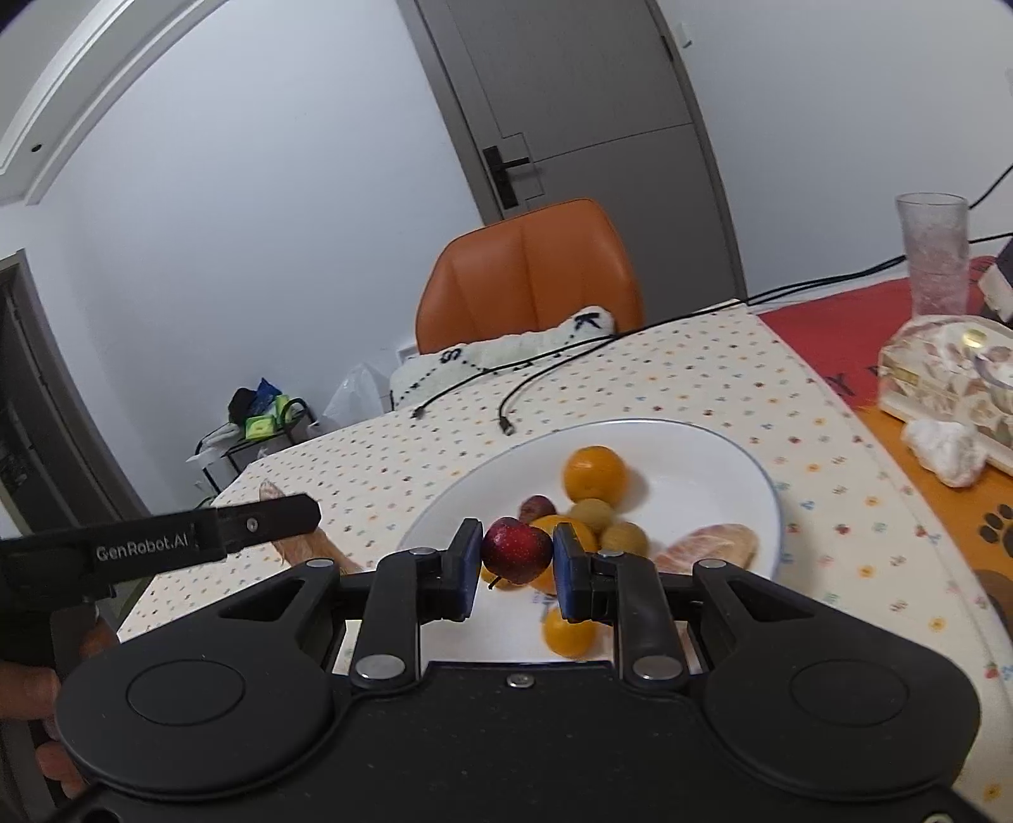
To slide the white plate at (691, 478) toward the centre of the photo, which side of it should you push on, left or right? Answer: right
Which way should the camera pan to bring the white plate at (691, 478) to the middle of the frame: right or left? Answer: right
